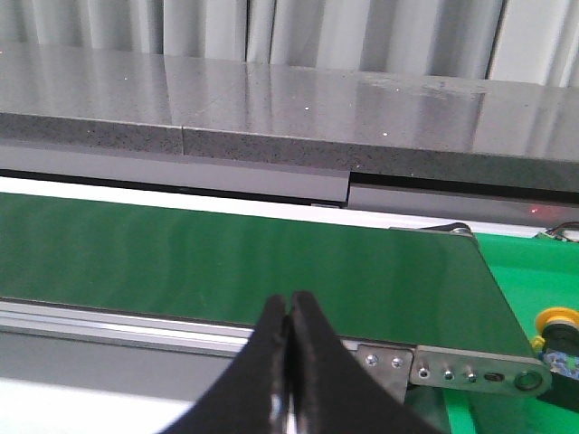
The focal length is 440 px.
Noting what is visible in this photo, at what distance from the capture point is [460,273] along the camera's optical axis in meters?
0.352

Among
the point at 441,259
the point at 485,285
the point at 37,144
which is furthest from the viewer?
the point at 37,144

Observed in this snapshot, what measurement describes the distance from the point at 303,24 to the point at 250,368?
3.775 ft

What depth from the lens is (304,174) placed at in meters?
0.594

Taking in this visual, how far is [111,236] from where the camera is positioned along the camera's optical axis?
37.2 cm

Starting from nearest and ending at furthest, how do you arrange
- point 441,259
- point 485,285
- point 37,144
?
point 485,285
point 441,259
point 37,144

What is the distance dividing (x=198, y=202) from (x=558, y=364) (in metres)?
0.432

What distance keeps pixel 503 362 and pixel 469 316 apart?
41 mm

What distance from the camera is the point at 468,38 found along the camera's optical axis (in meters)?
1.092

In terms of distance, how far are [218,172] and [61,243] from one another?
0.893ft

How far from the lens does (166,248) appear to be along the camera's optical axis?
0.360 m

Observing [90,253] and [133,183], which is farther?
[133,183]

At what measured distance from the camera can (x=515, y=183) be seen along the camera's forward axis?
55.7 cm

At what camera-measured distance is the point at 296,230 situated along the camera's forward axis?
0.399m

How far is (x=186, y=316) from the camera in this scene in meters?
0.288

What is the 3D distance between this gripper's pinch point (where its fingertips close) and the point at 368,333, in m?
0.180

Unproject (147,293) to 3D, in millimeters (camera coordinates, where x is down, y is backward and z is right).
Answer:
(60, -307, -95)

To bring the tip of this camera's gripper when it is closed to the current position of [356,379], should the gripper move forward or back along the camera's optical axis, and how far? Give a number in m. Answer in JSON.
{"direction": "back", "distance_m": 0.042}

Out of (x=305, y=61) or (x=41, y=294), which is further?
(x=305, y=61)

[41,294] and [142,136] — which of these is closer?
[41,294]

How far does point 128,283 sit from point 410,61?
998mm

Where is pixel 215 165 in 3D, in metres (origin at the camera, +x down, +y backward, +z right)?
(-0.055, -0.600, -0.095)

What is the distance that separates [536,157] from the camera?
54.4cm

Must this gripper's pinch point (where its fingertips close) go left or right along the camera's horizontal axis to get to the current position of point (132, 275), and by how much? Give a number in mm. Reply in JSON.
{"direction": "left", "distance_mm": 115}

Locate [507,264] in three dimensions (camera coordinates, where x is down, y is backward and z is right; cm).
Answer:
(6.3, -48.6, 24.0)

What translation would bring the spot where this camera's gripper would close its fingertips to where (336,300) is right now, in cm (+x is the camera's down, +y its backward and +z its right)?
(3.4, -19.6, 3.2)

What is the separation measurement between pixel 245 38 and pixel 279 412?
46.14 inches
